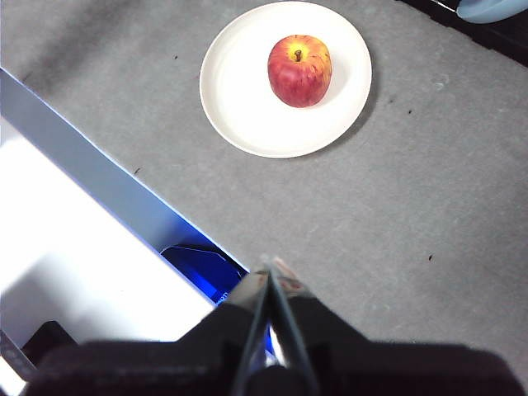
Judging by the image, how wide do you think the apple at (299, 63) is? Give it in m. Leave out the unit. 0.067
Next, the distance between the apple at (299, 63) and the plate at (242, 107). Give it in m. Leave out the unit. 0.099
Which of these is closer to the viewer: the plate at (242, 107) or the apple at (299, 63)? apple
